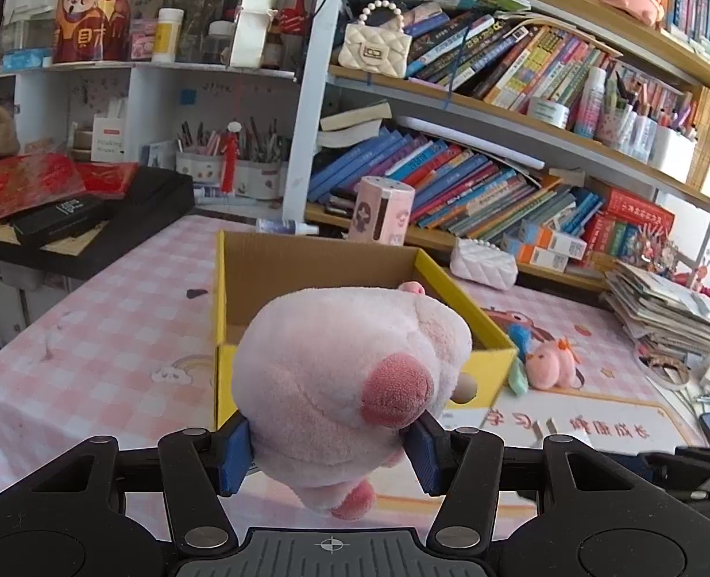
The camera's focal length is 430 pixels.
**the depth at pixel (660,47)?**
Approximately 64.5 cm.

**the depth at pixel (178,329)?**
Approximately 46.6 cm.

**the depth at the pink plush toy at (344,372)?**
Approximately 11.0 cm.

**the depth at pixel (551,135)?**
Approximately 82.3 cm.

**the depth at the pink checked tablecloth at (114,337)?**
Approximately 42.1 cm.

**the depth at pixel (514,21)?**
Approximately 69.6 cm.

